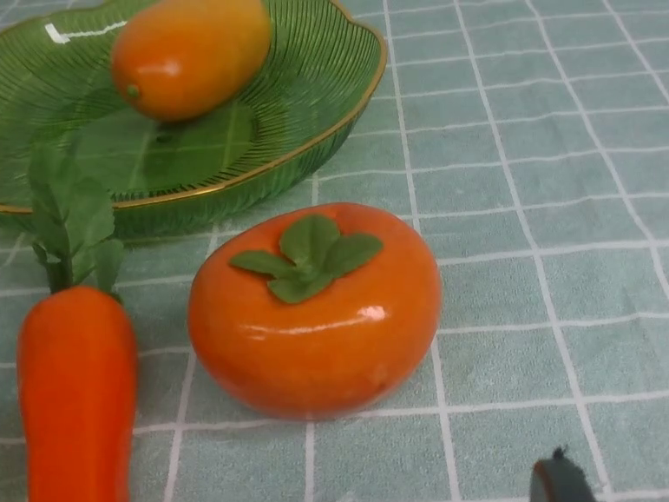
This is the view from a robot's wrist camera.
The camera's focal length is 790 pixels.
Query: Claim one: the carrot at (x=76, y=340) sits left of the persimmon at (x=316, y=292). Claim two: the carrot sits right of the persimmon. Which claim is false, the first claim or the second claim?
A. the first claim
B. the second claim
Result: B
Query: If tape were laid horizontally from the left edge of the picture, which would it reach only using more tape, the carrot or the persimmon?
A. the carrot
B. the persimmon
Result: B
